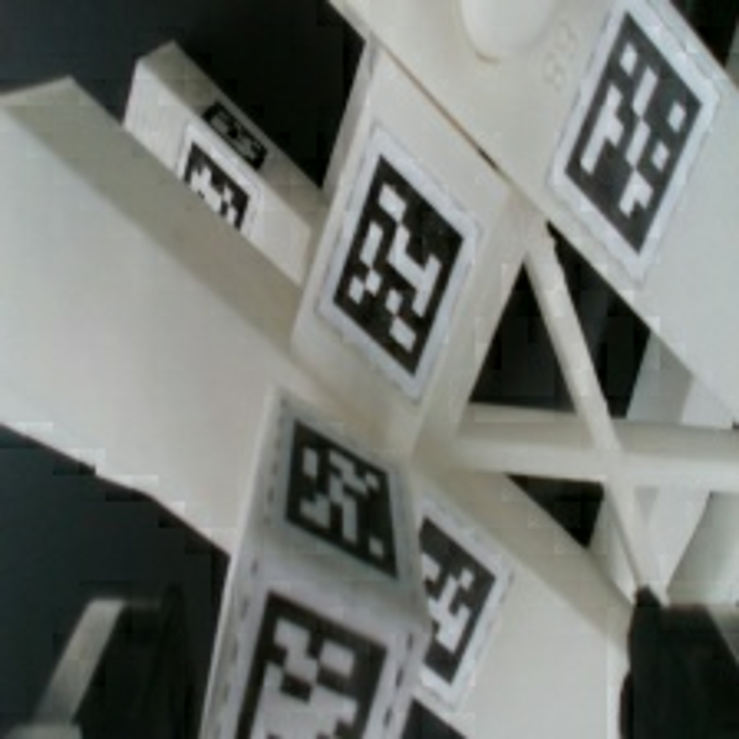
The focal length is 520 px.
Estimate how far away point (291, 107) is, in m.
0.200
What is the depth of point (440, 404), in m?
0.121
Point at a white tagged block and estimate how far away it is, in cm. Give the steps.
Pixel: (324, 628)
Edge pixels: (233, 565), (422, 596)
Apparent size = √((422 - 233)² + (596 - 565)²) = 192 px
Real size ≈ 3.1 cm
Depth = focal length · real size / apparent size = 520 · 3.1 / 192 = 8.4 cm
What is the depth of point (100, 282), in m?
0.104
